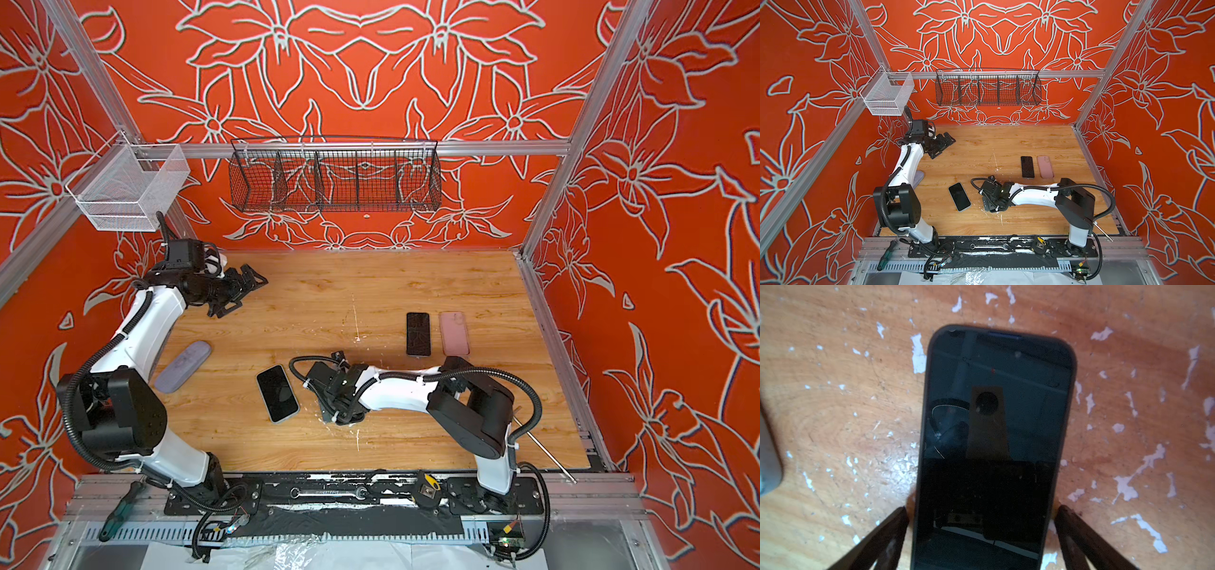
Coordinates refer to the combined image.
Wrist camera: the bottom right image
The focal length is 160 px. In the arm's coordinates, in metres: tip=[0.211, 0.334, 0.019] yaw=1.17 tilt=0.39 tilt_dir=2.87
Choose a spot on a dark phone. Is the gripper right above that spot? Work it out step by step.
Dark phone: pixel (993, 432)
Where the gripper would land: (981, 514)
Gap right in the picture ~ 0.008 m
Gap up in the picture ~ 0.046 m
Picture right, in the arm's axes = (cos(yaw), sin(yaw)) = (cos(1.17), sin(1.17)) = (0.390, 0.921)
Picture up, in the arm's axes = (-sin(yaw), cos(yaw)) = (-0.921, 0.390)
Move = gap right * picture right + gap up * picture up = 0.008 * (0.390, 0.921) + 0.046 * (-0.921, 0.390) = (-0.039, 0.025) m
New position = tip + move = (0.211, 0.334) + (-0.039, 0.025) = (0.172, 0.359) m
Length of the move = sqrt((-0.039)**2 + 0.025**2) = 0.046 m
Lined up (within 0.02 m)? 0.046 >= 0.02, so no
